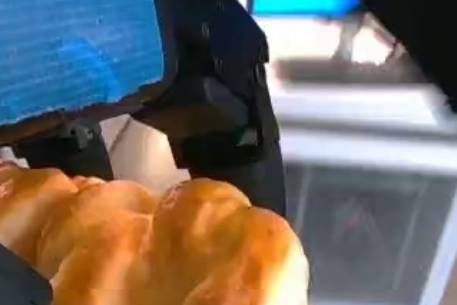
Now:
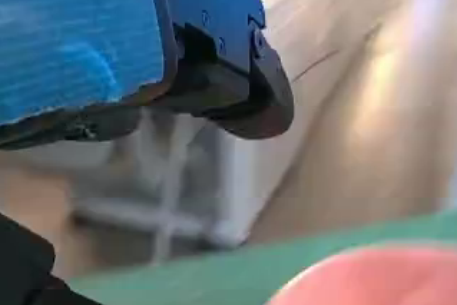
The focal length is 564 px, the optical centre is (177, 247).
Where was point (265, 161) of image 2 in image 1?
hidden
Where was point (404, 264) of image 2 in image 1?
out of view
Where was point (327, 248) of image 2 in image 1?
out of view
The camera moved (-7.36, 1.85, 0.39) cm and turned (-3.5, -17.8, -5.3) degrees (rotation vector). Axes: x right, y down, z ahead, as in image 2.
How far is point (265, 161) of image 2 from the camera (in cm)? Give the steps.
In image 1: hidden, so can't triangulate
Depth ~ 133.2 cm
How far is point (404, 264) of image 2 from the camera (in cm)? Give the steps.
In image 1: out of view, so can't triangulate
Depth ~ 34.5 cm
